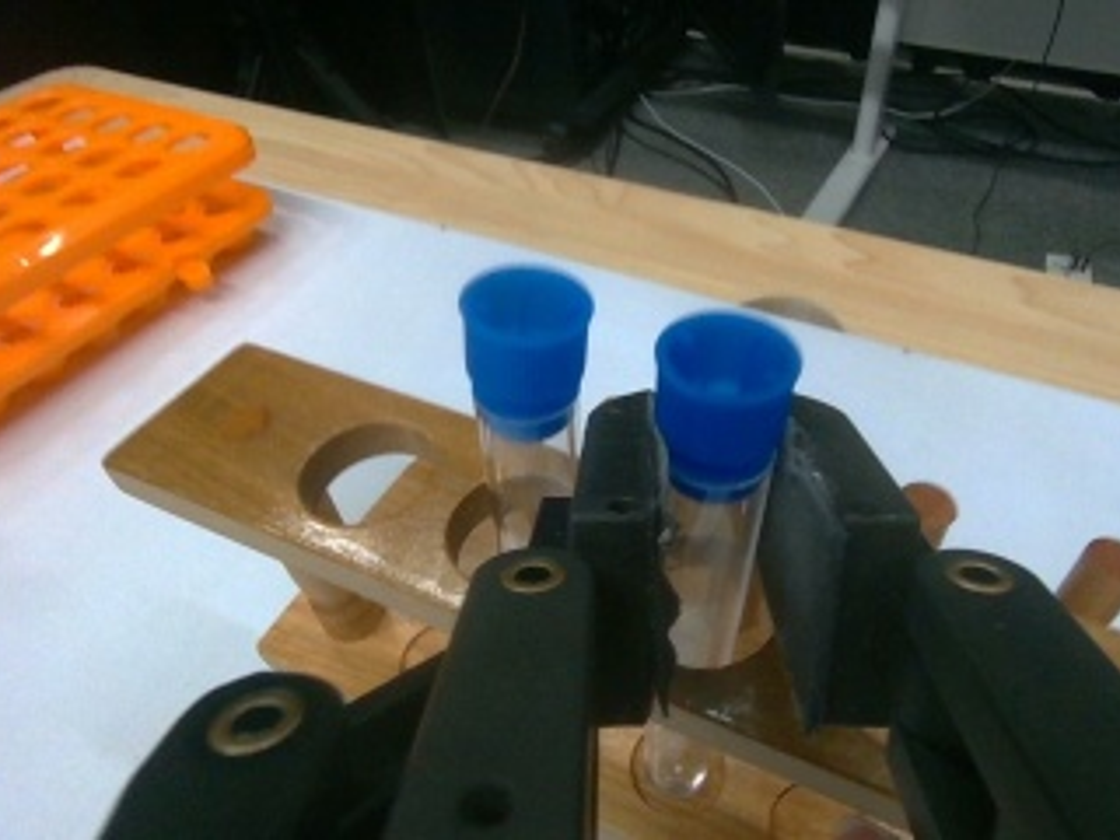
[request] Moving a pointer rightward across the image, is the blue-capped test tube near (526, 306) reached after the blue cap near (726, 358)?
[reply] no
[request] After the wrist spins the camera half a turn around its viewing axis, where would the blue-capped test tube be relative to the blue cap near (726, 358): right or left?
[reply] right
